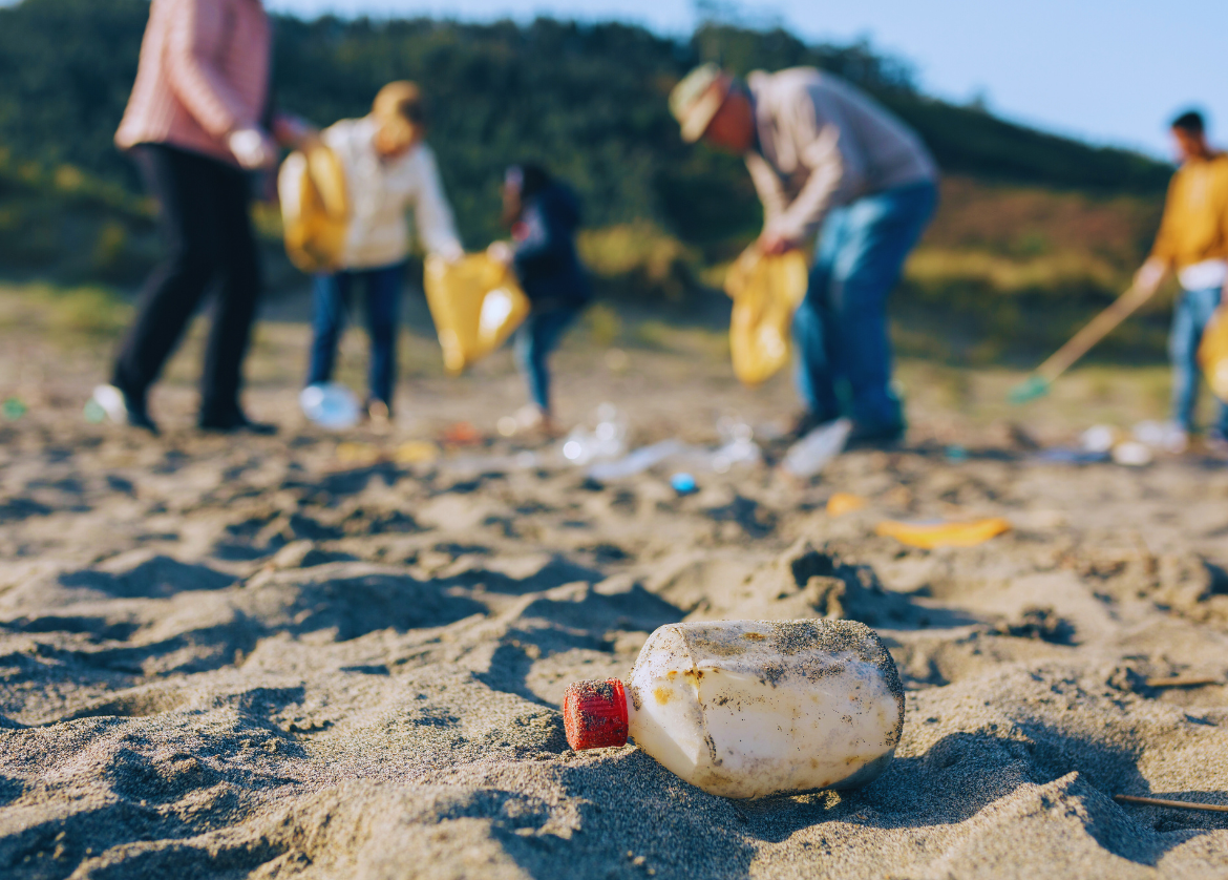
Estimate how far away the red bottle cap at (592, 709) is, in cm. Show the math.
Edge pixels: (595, 680), (595, 748)
True size ≈ 8.6 cm
Size in the image = 748 − 680 = 68 px
Focal length ≈ 860 px
Distance = focal length × true size / size in the image = 860 × 8.6 / 68 = 108.8 cm
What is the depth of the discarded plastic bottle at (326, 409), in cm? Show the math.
Edge pixels: (300, 405), (360, 405)
True size ≈ 26.7 cm
Size in the image = 360 − 300 = 60 px
Distance = focal length × true size / size in the image = 860 × 26.7 / 60 = 382.7 cm
